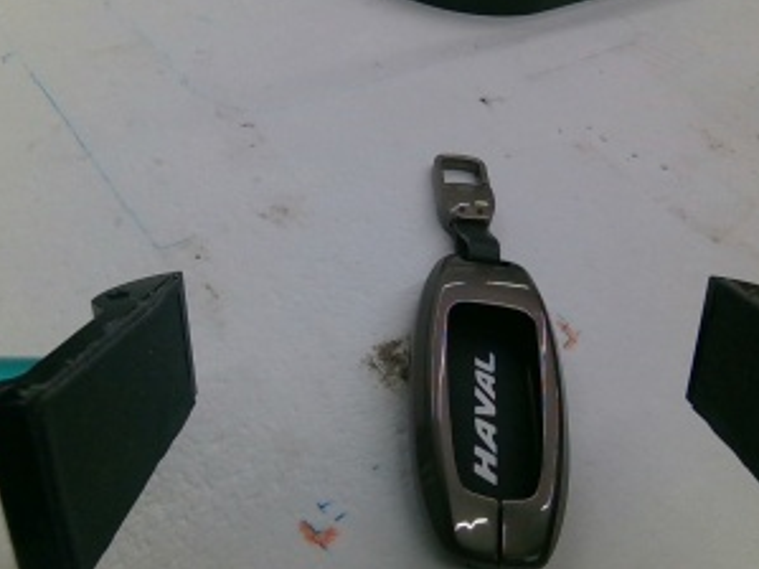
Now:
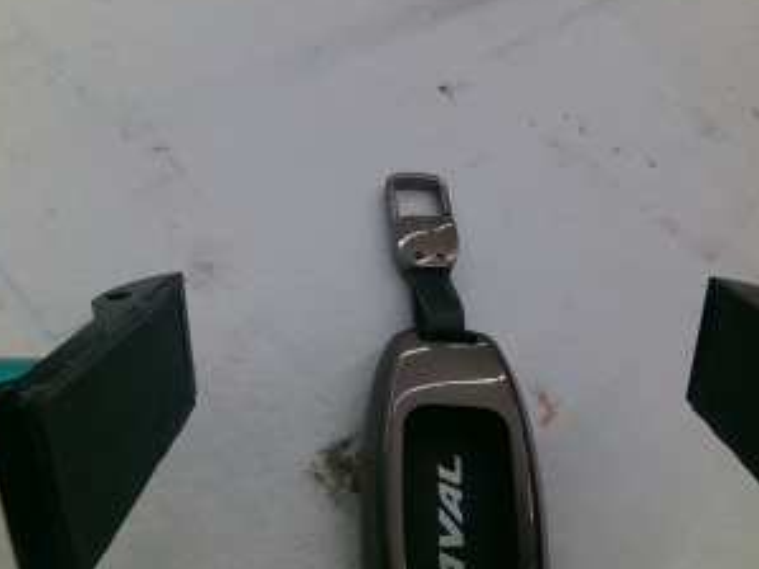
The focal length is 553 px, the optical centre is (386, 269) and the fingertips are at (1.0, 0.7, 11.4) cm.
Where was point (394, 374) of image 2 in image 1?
[440, 286]
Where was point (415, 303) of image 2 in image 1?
[458, 244]
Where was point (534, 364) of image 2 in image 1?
[558, 303]
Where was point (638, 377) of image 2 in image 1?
[650, 321]
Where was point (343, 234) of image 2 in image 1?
[397, 196]
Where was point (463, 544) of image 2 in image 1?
[495, 414]
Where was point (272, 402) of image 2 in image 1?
[335, 309]
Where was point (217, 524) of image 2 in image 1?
[287, 390]
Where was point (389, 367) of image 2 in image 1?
[436, 281]
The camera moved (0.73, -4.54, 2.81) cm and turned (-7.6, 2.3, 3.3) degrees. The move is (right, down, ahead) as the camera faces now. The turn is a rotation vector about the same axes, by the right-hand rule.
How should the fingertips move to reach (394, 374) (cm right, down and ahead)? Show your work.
Match in image 1: (440, 286)
Lens distortion: small
Without the rotation = (440, 286) rotated by (7.6, -2.3, -3.3) degrees = (417, 210)
Disparity in y = 210 − 374 = -164 px
Pixels from centre = 210 − 269 = -59 px
Depth = (focal length × move down − pixels from centre × move ahead) / disparity = (553 × (-4.54) − (-59) × 2.81) / (-164) = (-2510.62 − (-165.79)) / (-164) = -2344.83 / (-164) = 14.3 cm
Right of the camera = (x − centre x) × depth / focal length = (394 − 386) × 14.3 / 553 = 0.2 cm
Down from the camera = (y − centre y) × depth / focal length = (374 − 269) × 14.3 / 553 = 2.7 cm
Offset = (right, down, depth) − fingertips = (0.2, 2.7, 14.3) − (1.0, 0.7, 11.4) = (-0.8, 2.0, 2.9) cm
Is that point where the fingertips would close? no
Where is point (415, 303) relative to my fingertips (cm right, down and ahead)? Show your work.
Match in image 1: (458, 244)
Lens distortion: small
Without the rotation = (458, 244) rotated by (7.6, -2.3, -3.3) degrees = (433, 166)
Disparity in y = 166 − 303 = -137 px
Pixels from centre = 166 − 269 = -103 px
Depth = (focal length × move down − pixels from centre × move ahead) / disparity = (553 × (-4.54) − (-103) × 2.81) / (-137) = (-2510.62 − (-289.43)) / (-137) = -2221.19 / (-137) = 16.2 cm
Right of the camera = (x − centre x) × depth / focal length = (415 − 386) × 16.2 / 553 = 0.8 cm
Down from the camera = (y − centre y) × depth / focal length = (303 − 269) × 16.2 / 553 = 1.0 cm
Offset = (right, down, depth) − fingertips = (0.8, 1.0, 16.2) − (1.0, 0.7, 11.4) = (-0.2, 0.3, 4.8) cm
Is that point where the fingertips would close? no
